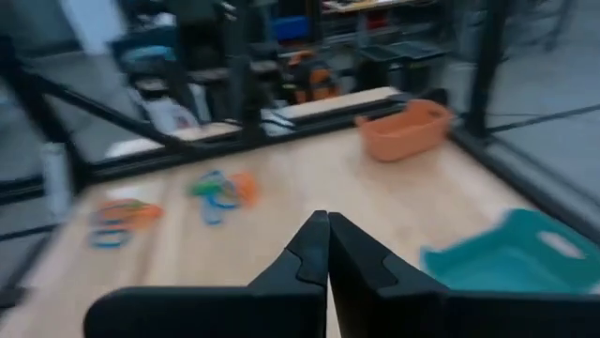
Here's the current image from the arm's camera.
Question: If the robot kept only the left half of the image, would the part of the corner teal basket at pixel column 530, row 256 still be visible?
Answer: No

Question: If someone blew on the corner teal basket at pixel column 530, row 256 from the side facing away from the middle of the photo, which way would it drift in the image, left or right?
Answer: Left

